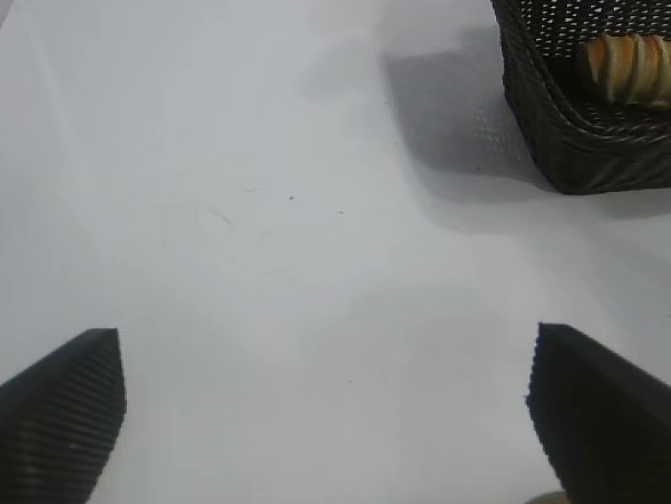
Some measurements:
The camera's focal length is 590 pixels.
Question: How much distance separates the camera from the bare white desk at (247, 198)?
1) 1050 mm 2) 2287 mm 3) 482 mm 4) 4978 mm
Answer: 3

Question: Depth order question: does the point at (384, 41) come after the point at (168, 202) going away from the camera?
1) No 2) Yes
Answer: 2

Question: How far from the camera would you say the point at (246, 446) is?
1) 371 mm 2) 634 mm
Answer: 1

